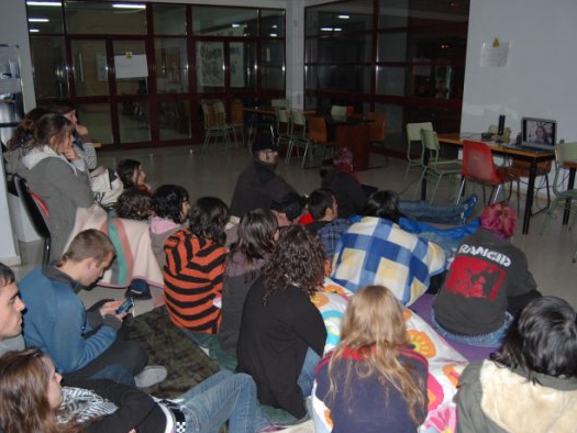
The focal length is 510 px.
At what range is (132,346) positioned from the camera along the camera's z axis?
8.16 ft

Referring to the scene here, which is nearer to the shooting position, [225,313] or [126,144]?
[225,313]

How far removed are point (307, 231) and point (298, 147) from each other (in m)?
7.56

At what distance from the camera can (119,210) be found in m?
3.61

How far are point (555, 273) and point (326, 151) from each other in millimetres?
5680

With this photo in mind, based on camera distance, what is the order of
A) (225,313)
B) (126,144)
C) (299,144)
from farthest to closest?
1. (126,144)
2. (299,144)
3. (225,313)

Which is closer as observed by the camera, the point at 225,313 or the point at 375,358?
the point at 375,358

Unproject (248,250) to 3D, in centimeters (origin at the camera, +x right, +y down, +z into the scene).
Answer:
(-19, 16, 246)

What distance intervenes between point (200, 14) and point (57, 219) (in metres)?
8.80

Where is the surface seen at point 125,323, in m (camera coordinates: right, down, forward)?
(-1.06, 0.70, 3.30)

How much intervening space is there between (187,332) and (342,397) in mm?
1501

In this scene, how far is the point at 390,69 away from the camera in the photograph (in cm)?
957

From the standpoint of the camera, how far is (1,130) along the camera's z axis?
16.9ft

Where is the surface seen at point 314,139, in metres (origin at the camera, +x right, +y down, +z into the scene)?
(0.43, -1.26, 8.23)

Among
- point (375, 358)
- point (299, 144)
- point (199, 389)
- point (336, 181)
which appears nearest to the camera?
point (375, 358)

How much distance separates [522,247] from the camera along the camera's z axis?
184 inches

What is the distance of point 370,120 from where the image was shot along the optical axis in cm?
848

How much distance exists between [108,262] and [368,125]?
6423 millimetres

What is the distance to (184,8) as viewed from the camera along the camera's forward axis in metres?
10.7

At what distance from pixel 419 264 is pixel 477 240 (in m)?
0.45

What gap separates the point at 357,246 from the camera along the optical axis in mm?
2915

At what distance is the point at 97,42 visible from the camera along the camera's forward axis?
1021 centimetres
